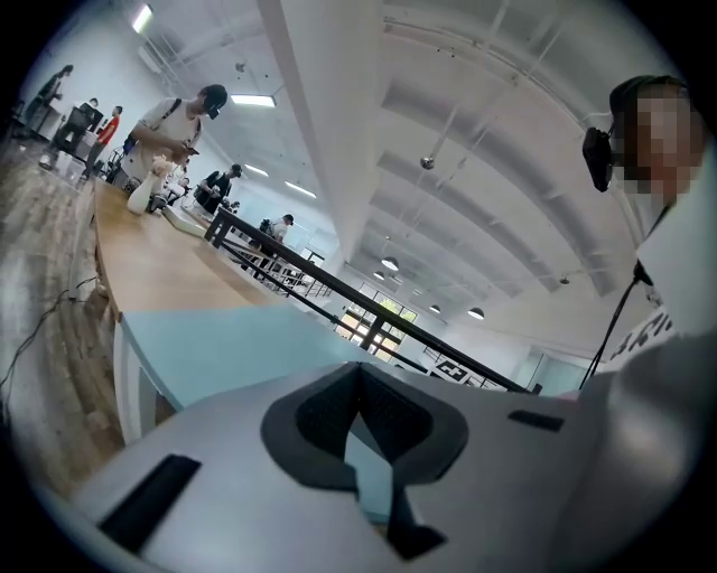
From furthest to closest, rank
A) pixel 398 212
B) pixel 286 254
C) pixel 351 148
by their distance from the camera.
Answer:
pixel 398 212 → pixel 351 148 → pixel 286 254

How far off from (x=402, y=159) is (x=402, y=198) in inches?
41.14

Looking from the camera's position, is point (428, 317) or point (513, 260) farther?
point (428, 317)

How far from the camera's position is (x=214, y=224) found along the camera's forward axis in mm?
1111

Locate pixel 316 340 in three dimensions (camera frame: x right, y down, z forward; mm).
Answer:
(-176, 231, 667)

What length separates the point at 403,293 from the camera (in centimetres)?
667.2

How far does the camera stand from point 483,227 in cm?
314.9

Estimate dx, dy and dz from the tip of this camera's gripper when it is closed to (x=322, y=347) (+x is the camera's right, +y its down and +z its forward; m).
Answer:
(-0.154, 0.194, 0.525)

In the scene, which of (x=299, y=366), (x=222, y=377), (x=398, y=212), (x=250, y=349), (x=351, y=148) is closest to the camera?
(x=222, y=377)

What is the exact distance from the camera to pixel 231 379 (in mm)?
235

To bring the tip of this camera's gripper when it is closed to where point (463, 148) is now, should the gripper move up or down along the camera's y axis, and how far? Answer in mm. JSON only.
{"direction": "up", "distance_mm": 2066}

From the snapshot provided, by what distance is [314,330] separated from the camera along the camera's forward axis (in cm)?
76.6

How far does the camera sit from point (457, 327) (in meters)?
6.410

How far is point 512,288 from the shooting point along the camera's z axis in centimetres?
403.9

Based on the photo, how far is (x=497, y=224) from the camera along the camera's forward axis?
2.984 meters

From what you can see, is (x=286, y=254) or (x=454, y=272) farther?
(x=454, y=272)

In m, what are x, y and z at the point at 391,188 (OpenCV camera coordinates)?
(0.786, -2.347, 3.749)

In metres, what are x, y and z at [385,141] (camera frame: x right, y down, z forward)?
(0.507, -2.723, 2.621)

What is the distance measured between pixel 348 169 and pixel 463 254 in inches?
146.01

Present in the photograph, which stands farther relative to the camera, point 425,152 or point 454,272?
point 454,272

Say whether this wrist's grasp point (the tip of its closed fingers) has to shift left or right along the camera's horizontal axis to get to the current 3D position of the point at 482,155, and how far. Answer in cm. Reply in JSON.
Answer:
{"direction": "right", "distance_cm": 177.6}

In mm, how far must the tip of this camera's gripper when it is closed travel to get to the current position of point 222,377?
291

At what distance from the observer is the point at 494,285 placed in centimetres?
446.8

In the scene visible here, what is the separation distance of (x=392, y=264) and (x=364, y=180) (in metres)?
2.247

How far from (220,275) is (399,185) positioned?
4027mm

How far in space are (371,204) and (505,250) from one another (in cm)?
369.5

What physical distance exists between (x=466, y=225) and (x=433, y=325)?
14.411ft
